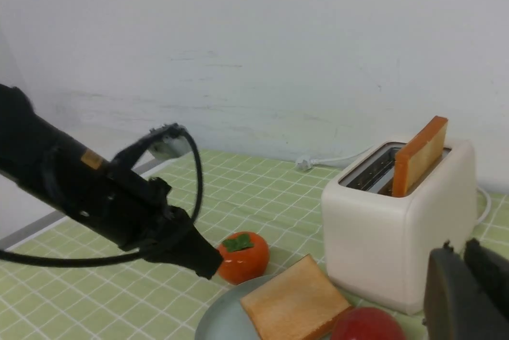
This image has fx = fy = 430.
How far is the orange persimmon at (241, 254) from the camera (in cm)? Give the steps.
Real size ≈ 7.7 cm
Endpoints: (233, 233), (250, 279)
Size in pixels = √((250 - 233)² + (279 - 233)²) = 49 px
Distance from the camera = focal length × real size / size in pixels = 430 × 7.7 / 49 = 67.6 cm
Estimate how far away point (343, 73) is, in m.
0.90
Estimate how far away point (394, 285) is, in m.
0.52
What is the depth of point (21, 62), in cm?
181.5
